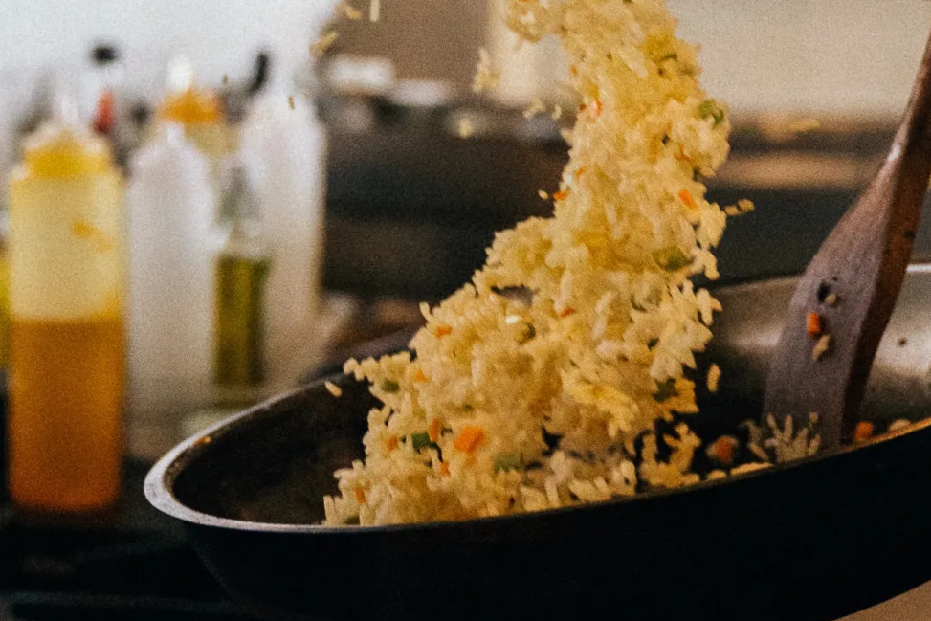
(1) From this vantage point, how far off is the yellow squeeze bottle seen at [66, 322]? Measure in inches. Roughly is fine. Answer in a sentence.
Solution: The yellow squeeze bottle seen at [66, 322] sits 64 in from the camera.
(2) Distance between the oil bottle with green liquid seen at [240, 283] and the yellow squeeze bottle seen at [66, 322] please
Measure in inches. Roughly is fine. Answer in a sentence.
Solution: The vector from the oil bottle with green liquid seen at [240, 283] to the yellow squeeze bottle seen at [66, 322] has a length of 11 in.
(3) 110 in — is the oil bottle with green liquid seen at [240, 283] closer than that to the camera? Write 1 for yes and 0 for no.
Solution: 1
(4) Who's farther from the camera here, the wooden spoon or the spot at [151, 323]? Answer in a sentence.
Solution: Between the wooden spoon and the spot at [151, 323], the one lying at greater depth is the spot at [151, 323].
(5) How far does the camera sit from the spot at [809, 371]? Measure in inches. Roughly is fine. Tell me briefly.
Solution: The spot at [809, 371] is at a depth of 46 in.
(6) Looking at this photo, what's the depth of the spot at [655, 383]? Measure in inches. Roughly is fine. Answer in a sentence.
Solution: The image puts the spot at [655, 383] at a depth of 46 in.
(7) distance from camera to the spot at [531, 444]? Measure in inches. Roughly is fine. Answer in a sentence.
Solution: The spot at [531, 444] has a depth from the camera of 45 in.
